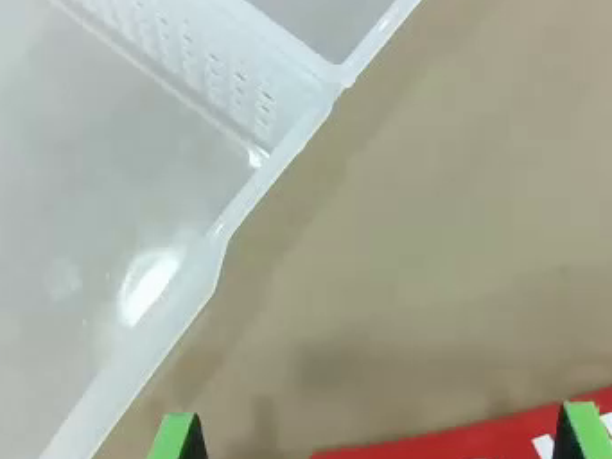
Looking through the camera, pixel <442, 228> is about 27.1 cm away.
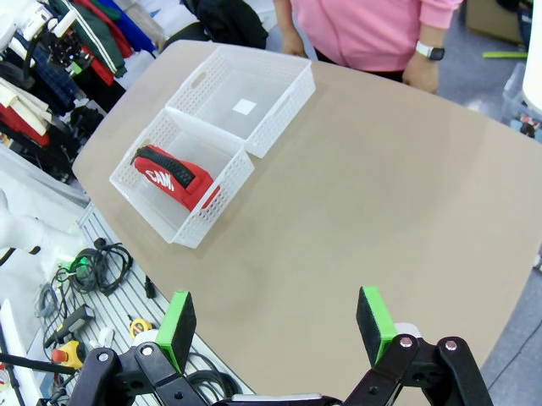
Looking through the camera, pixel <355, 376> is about 37.1 cm away.
